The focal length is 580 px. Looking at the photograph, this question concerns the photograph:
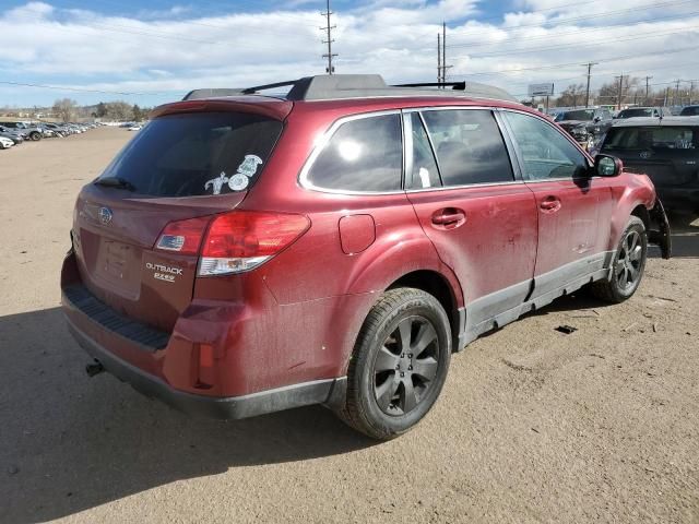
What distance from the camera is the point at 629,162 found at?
8469 mm

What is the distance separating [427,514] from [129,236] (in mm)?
1855

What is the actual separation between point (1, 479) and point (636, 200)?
5005 millimetres

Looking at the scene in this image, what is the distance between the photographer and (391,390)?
301 centimetres

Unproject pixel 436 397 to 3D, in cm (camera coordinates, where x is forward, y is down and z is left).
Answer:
(329, 77, -49)

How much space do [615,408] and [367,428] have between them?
1519mm

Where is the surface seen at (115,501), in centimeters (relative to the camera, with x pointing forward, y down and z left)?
(265, 110, 107)

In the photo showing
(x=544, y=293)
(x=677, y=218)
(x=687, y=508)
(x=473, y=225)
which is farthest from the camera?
(x=677, y=218)

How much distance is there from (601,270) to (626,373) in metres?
1.23

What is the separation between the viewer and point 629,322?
4777 mm

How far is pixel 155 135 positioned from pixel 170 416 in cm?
161

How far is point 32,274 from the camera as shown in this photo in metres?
6.28

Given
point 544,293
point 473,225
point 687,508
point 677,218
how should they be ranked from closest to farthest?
point 687,508, point 473,225, point 544,293, point 677,218

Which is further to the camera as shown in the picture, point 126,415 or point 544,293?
point 544,293

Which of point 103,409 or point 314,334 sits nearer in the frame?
point 314,334

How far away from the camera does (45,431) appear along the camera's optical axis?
10.5ft

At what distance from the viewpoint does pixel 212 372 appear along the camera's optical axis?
2.40 metres

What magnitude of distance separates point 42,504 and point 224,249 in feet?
4.82

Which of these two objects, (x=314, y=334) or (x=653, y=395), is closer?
(x=314, y=334)

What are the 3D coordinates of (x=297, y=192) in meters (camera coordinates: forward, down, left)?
(2.57, -0.31, 0.23)

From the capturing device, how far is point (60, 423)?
3.30 m

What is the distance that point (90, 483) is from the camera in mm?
2773

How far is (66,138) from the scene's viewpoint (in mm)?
69375
